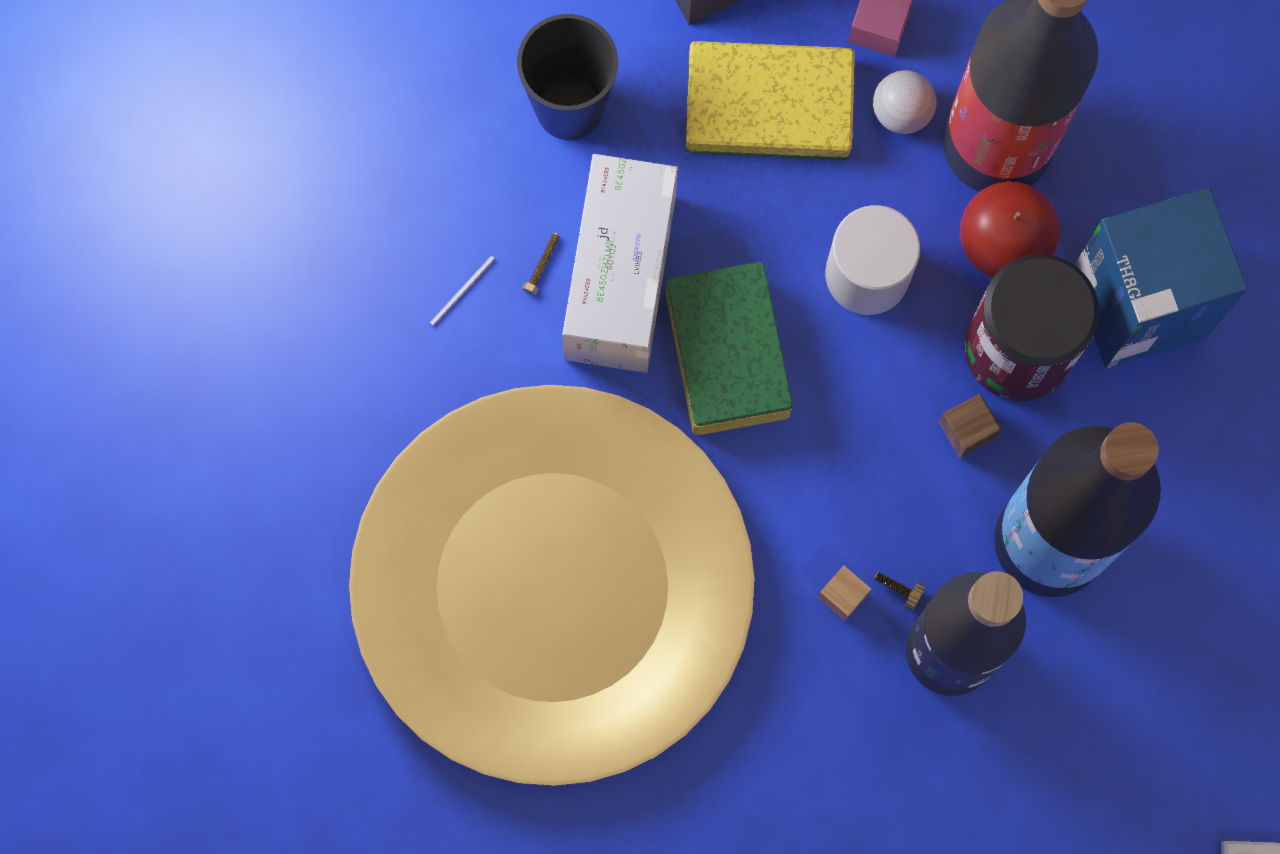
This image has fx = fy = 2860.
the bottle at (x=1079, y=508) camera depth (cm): 169
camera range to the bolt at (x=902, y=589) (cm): 188
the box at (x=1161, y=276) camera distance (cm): 181
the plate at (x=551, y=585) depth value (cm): 189
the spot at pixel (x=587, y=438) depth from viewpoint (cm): 190
